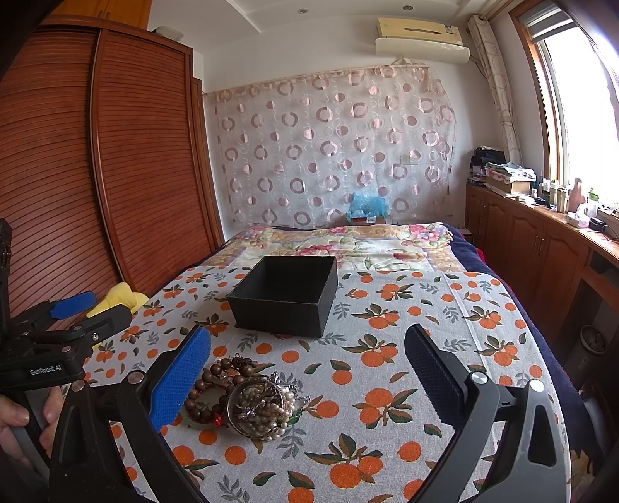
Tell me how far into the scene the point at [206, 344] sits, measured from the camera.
10.4 cm.

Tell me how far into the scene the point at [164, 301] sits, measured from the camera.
42.3 cm.

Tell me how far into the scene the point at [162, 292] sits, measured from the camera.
45.5 cm.

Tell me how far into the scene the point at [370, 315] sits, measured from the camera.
32.5 cm.

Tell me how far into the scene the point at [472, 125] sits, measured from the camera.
155.7 cm.

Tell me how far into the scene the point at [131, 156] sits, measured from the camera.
77.8 cm.

